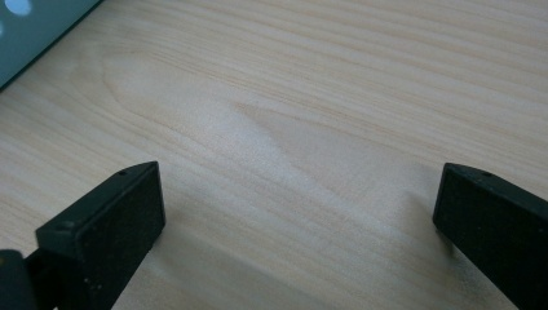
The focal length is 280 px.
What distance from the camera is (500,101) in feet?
0.498

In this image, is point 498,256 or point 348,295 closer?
point 498,256

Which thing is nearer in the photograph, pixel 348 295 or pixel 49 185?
pixel 348 295

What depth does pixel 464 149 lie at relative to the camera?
5.55 inches

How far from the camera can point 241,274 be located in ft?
0.396

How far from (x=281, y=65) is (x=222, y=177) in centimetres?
7.7

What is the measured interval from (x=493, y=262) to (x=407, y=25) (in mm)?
155

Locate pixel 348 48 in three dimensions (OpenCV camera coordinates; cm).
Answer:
(4.7, -6.6, 17.2)

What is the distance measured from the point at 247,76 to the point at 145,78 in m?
0.062

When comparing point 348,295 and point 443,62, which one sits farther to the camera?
point 443,62

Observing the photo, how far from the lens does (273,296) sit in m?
0.117

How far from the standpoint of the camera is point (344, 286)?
117 mm

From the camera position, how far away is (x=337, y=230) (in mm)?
127

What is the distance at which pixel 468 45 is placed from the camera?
17.0cm

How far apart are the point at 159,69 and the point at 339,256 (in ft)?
0.483

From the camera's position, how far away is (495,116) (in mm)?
148

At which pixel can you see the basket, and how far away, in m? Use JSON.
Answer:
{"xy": [31, 31], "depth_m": 0.169}

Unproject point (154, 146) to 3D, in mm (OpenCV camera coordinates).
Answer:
(-63, -5, 149)
